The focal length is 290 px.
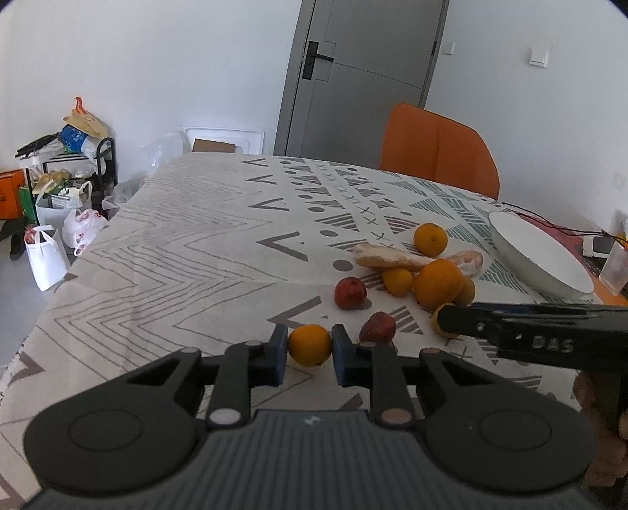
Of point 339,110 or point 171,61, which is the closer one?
point 171,61

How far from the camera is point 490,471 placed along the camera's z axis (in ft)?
0.121

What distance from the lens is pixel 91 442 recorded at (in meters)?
0.040

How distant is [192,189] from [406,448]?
13.90 inches

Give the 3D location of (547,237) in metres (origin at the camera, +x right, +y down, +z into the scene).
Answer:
(0.409, -0.044, 0.384)

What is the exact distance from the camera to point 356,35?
127.3 centimetres

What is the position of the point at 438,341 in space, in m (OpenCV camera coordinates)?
(0.095, 0.060, 0.201)

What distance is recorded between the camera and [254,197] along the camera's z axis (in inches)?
13.38

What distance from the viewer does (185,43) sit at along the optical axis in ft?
3.717

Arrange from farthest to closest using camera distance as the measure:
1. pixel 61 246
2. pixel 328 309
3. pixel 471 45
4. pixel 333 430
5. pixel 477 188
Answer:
pixel 471 45
pixel 61 246
pixel 477 188
pixel 328 309
pixel 333 430

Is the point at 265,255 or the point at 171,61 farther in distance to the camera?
the point at 171,61

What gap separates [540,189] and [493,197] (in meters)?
0.300

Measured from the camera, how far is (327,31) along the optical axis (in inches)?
48.83

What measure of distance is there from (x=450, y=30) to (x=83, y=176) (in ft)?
7.559

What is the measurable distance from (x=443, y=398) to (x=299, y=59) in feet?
5.572

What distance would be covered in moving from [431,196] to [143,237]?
17.68 inches

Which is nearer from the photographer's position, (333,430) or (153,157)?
(333,430)

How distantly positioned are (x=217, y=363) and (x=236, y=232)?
0.187 meters

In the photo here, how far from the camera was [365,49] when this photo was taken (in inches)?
52.31

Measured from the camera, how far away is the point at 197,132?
144.8 centimetres

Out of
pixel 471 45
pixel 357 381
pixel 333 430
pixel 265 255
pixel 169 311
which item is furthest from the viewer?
pixel 471 45

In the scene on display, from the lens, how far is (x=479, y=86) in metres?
1.103

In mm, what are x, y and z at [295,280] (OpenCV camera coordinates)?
(-13, 14, 228)
